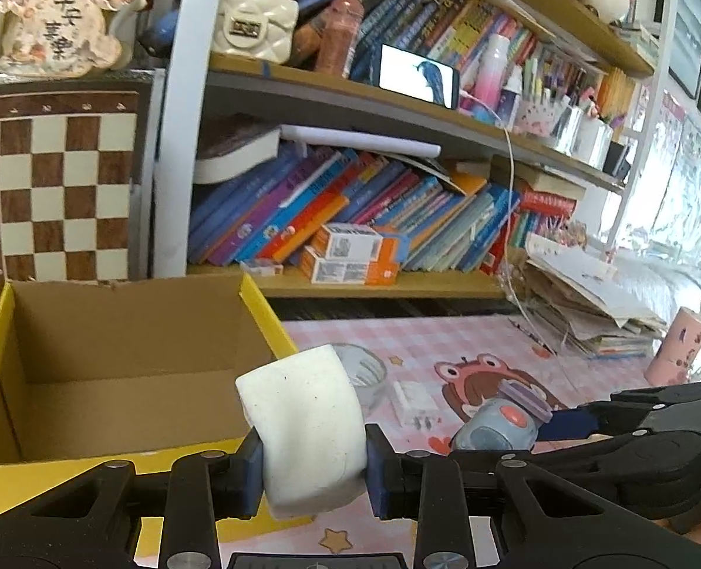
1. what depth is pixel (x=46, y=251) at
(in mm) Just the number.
325
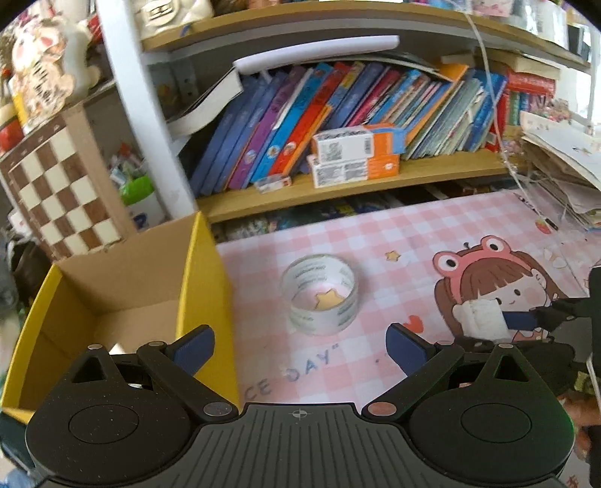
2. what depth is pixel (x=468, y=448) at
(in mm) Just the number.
41
